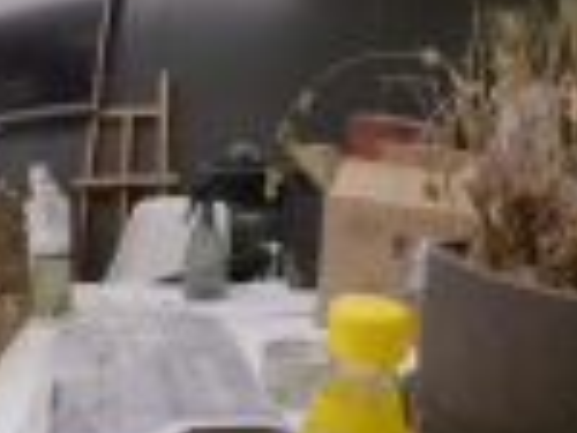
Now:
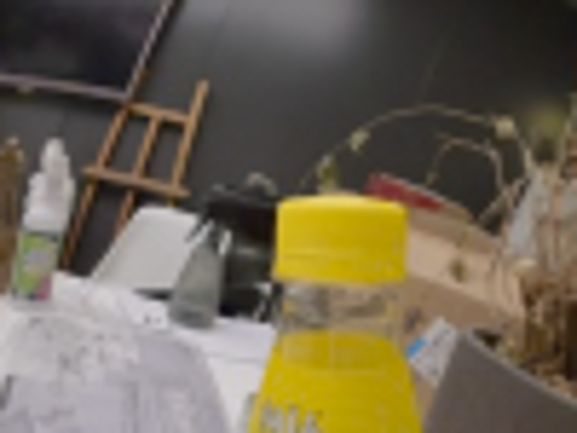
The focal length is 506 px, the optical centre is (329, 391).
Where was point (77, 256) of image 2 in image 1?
[89, 264]
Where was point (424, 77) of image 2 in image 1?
[374, 12]
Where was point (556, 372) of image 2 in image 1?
[522, 262]
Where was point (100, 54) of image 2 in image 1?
[56, 74]
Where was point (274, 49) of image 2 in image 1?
[222, 23]
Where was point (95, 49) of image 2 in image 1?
[49, 71]
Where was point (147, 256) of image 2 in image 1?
[153, 247]
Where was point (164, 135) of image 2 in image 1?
[140, 130]
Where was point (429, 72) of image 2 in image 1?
[378, 6]
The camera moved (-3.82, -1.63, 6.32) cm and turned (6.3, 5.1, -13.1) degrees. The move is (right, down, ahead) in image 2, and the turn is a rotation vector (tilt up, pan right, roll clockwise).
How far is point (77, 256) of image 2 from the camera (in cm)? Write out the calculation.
Same point in image 1: (89, 264)
Lens distortion: too large to triangulate
Estimated depth ~ 220.3 cm
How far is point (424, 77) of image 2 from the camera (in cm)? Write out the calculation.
Same point in image 1: (374, 12)
Lens distortion: too large to triangulate
Estimated depth ~ 211.8 cm
